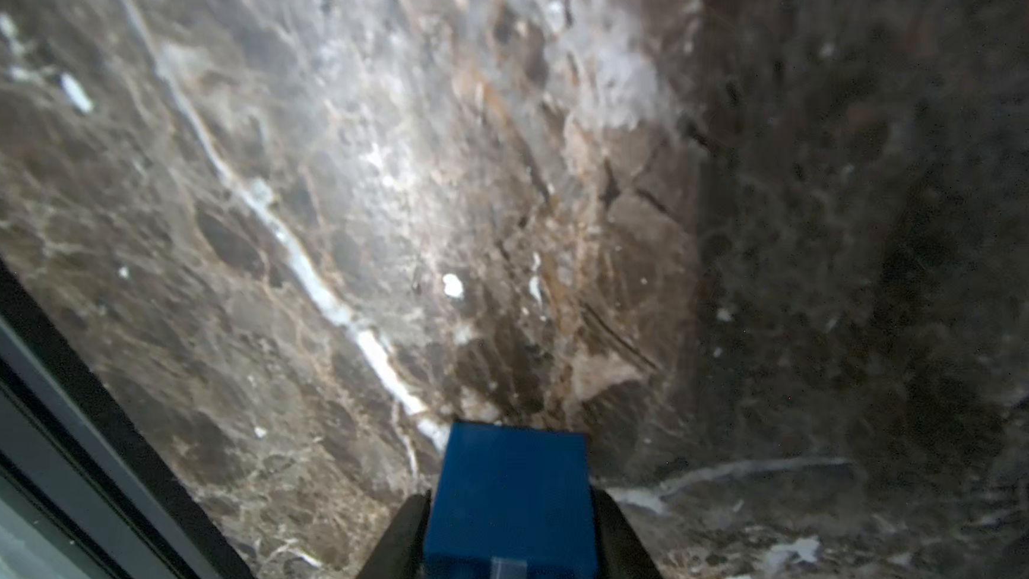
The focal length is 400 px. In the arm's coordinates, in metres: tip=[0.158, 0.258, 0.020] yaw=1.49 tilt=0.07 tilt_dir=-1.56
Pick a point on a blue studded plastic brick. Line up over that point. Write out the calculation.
Blue studded plastic brick: at (509, 544)
Spot straight below the gripper: (504, 513)
Gap right in the image ≈ 0.002 m
Gap up in the image ≈ 0.013 m (measured in the arm's xy plane; from this camera angle, the point appears below the landing spot)
Image right, in the arm's axes = (cos(yaw), sin(yaw)) = (cos(1.49), sin(1.49)) = (0.081, 0.997)
Image up, in the arm's axes = (-sin(yaw), cos(yaw)) = (-0.997, 0.081)
Move = gap right * image right + gap up * image up = 0.002 * (0.081, 0.997) + 0.013 * (-0.997, 0.081) = (-0.013, 0.003) m
New position = tip + move = (0.158, 0.258) + (-0.013, 0.003) = (0.145, 0.261) m
Length of the move = sqrt((-0.013)^2 + 0.003^2) = 0.013 m
Lined up to begin with (within 0.02 m)? 0.013 < 0.02, so yes
